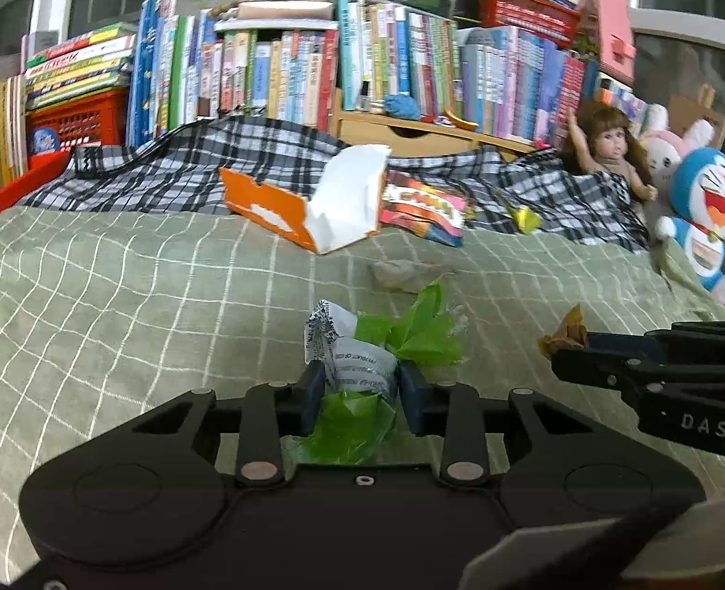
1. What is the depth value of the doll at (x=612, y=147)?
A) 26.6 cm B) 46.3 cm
B
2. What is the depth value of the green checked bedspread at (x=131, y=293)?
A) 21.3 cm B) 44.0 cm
A
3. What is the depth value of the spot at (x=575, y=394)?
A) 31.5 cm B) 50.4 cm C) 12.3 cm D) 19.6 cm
D
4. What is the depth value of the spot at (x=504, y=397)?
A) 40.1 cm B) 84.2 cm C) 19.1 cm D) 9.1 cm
C
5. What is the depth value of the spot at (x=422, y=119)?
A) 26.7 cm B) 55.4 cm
B
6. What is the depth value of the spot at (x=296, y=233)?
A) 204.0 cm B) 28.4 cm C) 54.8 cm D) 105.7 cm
B
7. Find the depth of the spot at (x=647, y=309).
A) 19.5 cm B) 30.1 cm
B
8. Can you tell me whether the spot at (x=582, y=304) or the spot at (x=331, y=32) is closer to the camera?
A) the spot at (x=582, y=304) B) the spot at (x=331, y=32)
A
